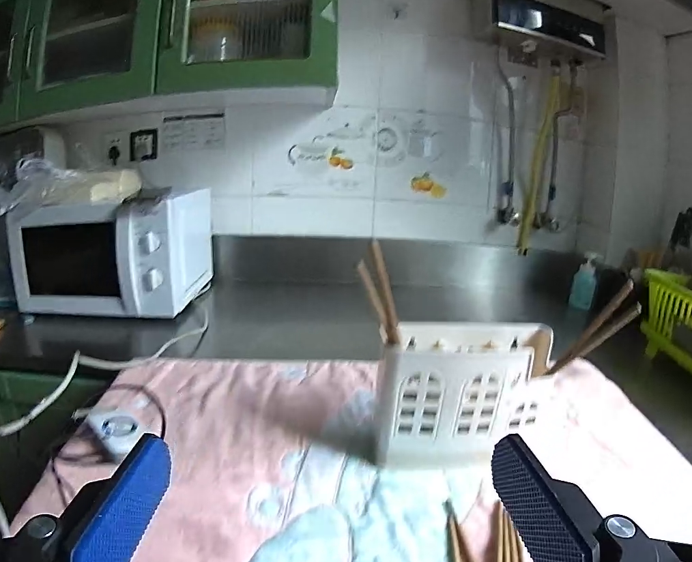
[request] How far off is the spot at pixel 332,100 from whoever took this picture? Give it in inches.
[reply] about 37.6in
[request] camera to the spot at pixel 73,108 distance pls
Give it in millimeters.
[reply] about 719mm
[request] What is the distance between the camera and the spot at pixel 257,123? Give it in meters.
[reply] about 1.060m
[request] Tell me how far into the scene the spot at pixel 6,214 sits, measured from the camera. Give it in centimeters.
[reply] about 71.7cm
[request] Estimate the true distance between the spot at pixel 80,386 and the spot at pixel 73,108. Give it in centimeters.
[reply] about 59.1cm
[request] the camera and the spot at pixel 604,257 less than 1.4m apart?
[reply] yes
